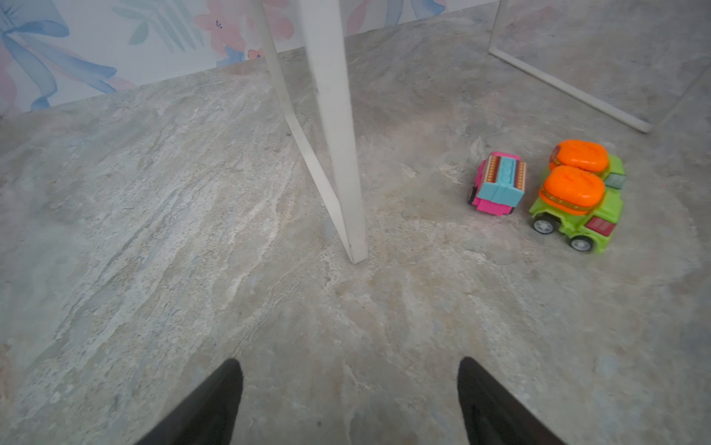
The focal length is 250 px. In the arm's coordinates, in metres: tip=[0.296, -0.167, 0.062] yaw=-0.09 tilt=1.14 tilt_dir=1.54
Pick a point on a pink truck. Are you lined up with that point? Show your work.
Pink truck: pixel (497, 192)
Going straight down, the gripper lands at: (358, 392)
Error right in the image ≈ 0.099 m
Error up in the image ≈ 0.102 m
Image right, in the arm's axes = (cos(yaw), sin(yaw)) = (cos(-0.09), sin(-0.09)) = (0.996, -0.090)
Image up, in the arm's axes = (-sin(yaw), cos(yaw)) = (0.090, 0.996)
Move = error right × image right + error up × image up = 0.099 × (0.996, -0.090) + 0.102 × (0.090, 0.996) = (0.108, 0.093) m
Target = tip + move = (0.296, -0.167) + (0.108, 0.093) = (0.404, -0.074) m
Distance to move = √(0.108² + 0.093²) = 0.143 m
Lined up (within 0.02 m)? 0.143 ≥ 0.02, so no
